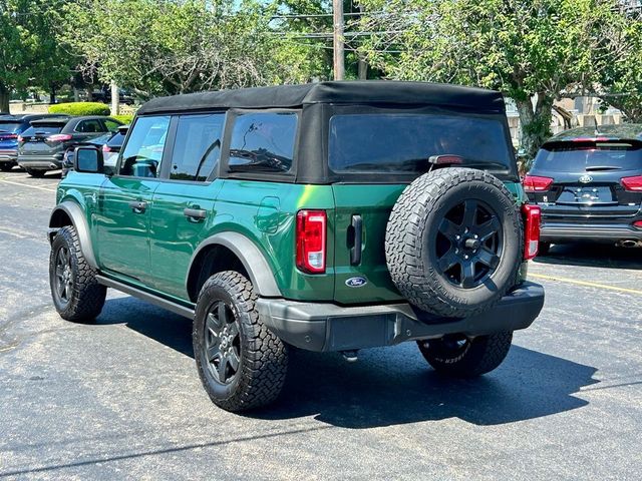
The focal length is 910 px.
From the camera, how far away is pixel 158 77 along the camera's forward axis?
1308 inches

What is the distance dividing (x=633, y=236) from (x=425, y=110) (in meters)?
5.98

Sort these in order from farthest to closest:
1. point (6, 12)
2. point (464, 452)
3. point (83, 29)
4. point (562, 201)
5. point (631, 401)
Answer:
point (6, 12) > point (83, 29) > point (562, 201) > point (631, 401) > point (464, 452)

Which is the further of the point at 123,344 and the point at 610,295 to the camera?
the point at 610,295

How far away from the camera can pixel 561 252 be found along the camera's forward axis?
40.3 feet

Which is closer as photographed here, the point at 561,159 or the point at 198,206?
the point at 198,206

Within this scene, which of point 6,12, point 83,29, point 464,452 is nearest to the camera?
point 464,452

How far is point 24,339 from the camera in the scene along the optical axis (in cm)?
712

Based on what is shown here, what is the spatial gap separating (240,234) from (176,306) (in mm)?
1061

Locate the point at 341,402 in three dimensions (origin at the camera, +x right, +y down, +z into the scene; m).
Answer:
(0.13, 1.00, 5.61)

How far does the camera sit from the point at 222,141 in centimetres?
574

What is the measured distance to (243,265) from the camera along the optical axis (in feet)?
17.3

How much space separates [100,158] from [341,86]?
2867mm

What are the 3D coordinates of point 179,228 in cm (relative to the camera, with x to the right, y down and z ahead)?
(-91, -7, 588)

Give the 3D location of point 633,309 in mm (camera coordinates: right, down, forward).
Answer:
(2901, 638, 8469)

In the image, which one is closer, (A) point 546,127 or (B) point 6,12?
(A) point 546,127

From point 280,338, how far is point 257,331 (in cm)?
17

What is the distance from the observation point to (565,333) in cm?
749

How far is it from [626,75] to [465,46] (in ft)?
10.2

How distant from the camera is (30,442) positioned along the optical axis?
4.85 m

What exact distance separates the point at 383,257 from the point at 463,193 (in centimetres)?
56

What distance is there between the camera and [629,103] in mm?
18609

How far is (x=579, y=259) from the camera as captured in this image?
11680mm
